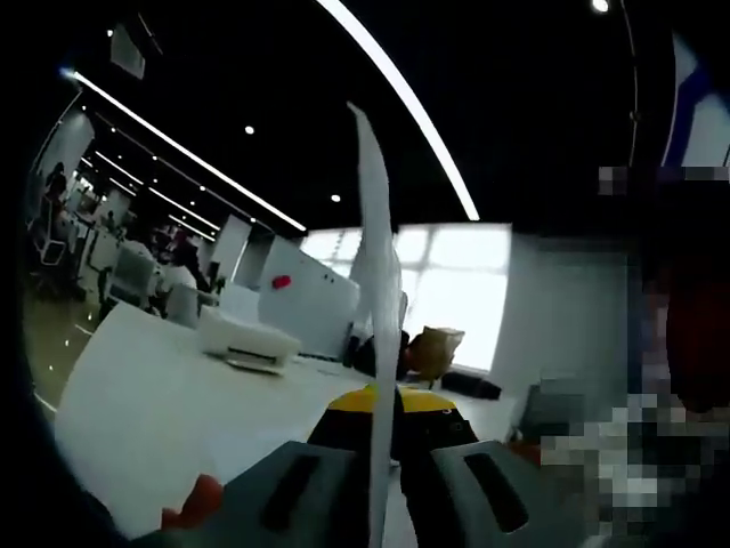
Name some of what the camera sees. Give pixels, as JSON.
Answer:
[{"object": "white table", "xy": [148, 388]}]

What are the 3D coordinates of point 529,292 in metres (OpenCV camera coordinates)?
(1.634, 0.197, 2.377)

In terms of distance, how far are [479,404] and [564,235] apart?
2367 millimetres

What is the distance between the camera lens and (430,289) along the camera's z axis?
123.07 inches

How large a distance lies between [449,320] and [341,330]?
1528 millimetres

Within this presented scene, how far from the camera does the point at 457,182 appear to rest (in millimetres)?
2187

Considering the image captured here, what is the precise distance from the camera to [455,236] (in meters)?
3.239

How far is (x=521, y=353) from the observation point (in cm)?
218.0

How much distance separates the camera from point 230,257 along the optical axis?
4930 millimetres

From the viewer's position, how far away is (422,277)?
3.259m

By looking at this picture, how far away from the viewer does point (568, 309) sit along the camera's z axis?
2033 mm

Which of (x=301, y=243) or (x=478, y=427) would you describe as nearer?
(x=478, y=427)

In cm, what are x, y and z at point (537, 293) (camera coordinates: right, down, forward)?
(171.0, 20.8, 231.4)

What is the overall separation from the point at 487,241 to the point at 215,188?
5.492 meters

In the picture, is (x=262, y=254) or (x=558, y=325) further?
(x=262, y=254)

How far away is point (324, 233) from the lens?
487.7 centimetres

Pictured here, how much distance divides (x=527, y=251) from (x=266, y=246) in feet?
17.526
